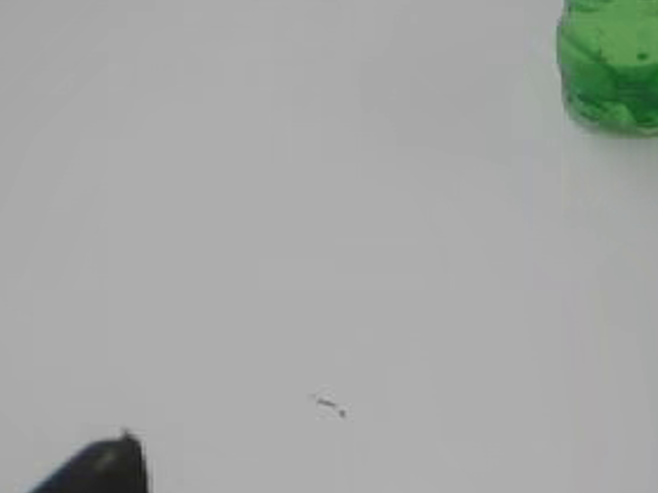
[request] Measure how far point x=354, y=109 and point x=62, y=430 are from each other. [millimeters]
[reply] 183 mm
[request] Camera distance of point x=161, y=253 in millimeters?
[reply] 464 mm
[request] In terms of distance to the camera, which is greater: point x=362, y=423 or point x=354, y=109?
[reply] point x=354, y=109
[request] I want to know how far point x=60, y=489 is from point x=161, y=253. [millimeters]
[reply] 359 mm
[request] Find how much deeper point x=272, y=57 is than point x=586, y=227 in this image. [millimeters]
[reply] 88 mm
